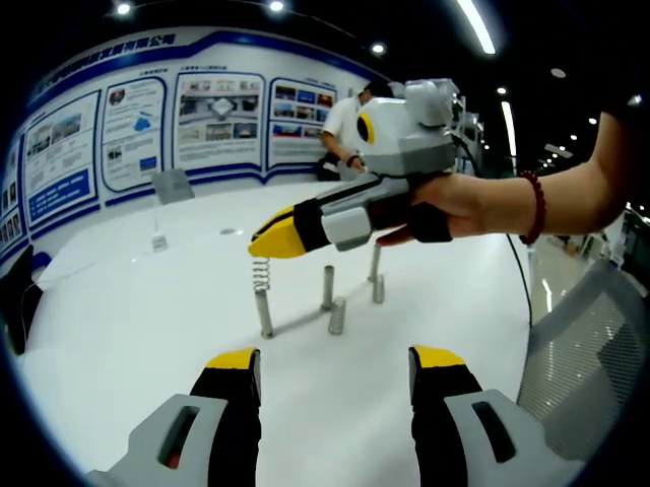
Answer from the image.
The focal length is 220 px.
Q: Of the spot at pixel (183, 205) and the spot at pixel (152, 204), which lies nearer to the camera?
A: The spot at pixel (183, 205)
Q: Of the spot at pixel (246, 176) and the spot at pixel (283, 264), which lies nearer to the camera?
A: The spot at pixel (283, 264)
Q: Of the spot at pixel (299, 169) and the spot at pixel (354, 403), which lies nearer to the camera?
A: The spot at pixel (354, 403)
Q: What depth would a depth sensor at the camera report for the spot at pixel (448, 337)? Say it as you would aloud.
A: Twenty-one centimetres
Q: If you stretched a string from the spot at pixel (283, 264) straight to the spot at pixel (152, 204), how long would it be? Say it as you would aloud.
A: Two hundred three centimetres
